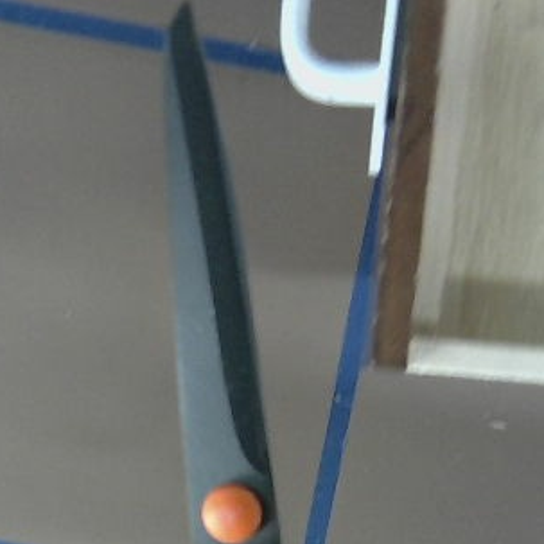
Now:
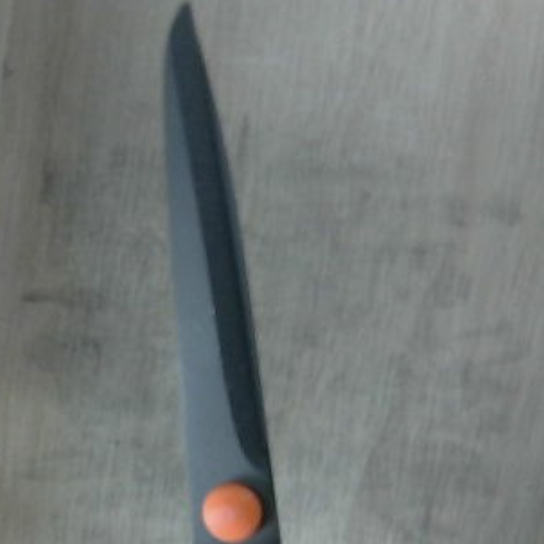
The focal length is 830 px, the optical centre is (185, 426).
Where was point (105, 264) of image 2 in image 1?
out of view
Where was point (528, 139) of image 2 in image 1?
out of view
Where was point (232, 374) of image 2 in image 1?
moved
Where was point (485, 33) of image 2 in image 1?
out of view
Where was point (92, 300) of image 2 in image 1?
out of view
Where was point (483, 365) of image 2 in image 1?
out of view
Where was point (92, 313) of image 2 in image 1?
out of view
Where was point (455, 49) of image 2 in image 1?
out of view
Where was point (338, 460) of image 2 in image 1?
out of view
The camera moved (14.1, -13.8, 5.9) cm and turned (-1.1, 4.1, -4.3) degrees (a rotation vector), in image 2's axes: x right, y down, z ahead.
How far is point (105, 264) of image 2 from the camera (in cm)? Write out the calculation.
In image 1: out of view, so can't triangulate
Depth by eye ≈ 21.2 cm
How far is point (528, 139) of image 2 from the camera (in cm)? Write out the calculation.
In image 1: out of view, so can't triangulate
Depth by eye ≈ 20.1 cm
